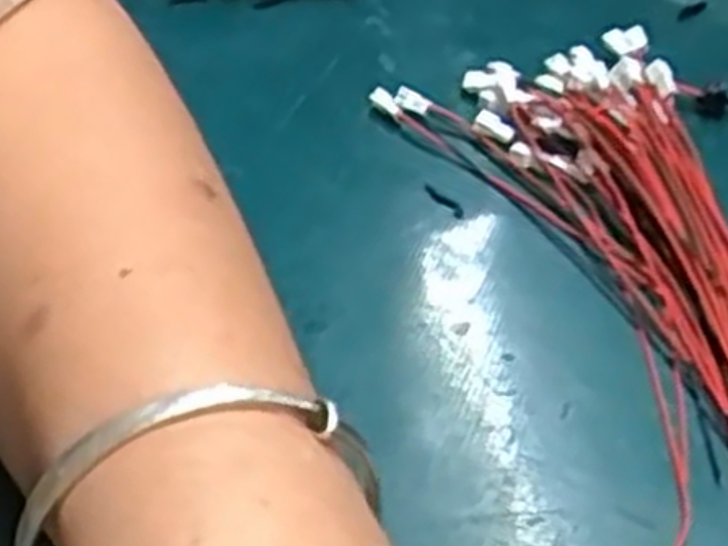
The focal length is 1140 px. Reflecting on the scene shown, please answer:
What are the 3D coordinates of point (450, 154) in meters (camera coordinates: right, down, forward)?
(0.027, -0.039, 0.366)

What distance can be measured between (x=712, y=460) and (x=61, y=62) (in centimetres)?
17.8

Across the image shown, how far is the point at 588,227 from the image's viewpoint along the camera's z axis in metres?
0.34

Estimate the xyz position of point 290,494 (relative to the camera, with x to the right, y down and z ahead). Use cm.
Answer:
(-1.2, 3.4, 18.0)

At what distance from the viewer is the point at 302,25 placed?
42.6cm

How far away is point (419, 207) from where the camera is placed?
0.35 m

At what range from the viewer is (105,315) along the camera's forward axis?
8.09 inches

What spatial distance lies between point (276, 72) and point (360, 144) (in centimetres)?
4.9

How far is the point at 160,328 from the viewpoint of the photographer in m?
0.20

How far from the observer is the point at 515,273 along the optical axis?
330 millimetres

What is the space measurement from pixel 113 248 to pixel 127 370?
29 mm

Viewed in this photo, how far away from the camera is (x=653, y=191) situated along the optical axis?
330 mm

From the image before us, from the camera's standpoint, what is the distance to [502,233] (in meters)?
0.34

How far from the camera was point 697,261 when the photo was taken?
0.32 meters

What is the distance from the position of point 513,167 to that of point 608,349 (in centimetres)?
7.8

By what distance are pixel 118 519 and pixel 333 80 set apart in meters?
0.24

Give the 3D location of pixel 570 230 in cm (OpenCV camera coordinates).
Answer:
(6.0, -1.3, 34.0)
